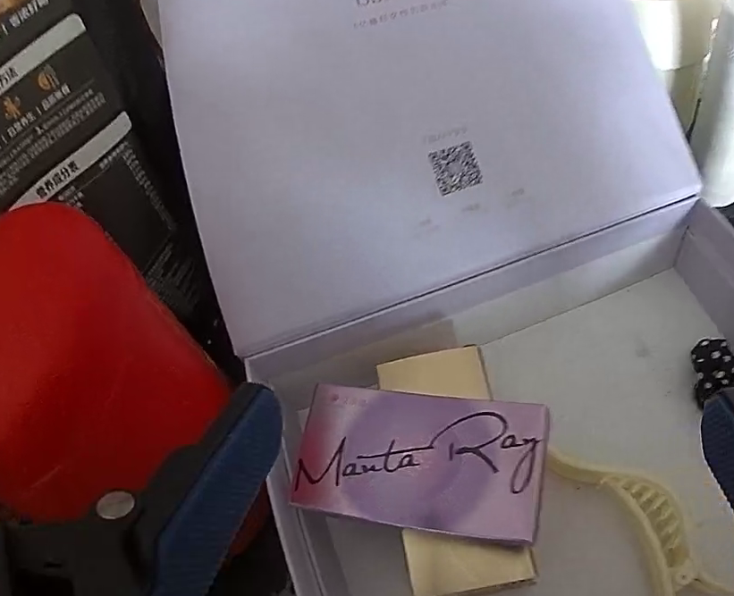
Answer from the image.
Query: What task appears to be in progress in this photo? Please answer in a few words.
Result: Handling small items in a box
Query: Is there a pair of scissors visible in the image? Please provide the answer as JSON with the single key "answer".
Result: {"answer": "no"}
Query: Work out which of the surface at 632,161 and the surface at 88,55 is closer to the camera.
Result: The surface at 88,55
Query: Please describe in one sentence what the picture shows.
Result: An open pale lavender box holds a purple-pink item bearing the words "Manta Ray" on top of a pale yellow item, alongside a pale yellow hair clip and a black item with white dots, with blue-tipped gripper jaws in the foreground and a red object to the left.
Query: distance between the surface at 407,444 and the purple-pink card near 419,462?
Result: 0.8 cm
Query: Say the depth of the surface at 407,444.
Result: 19.0 cm
Query: What depth would a depth sensor at the camera report for the purple-pink card near 419,462?
Result: 18.6 cm
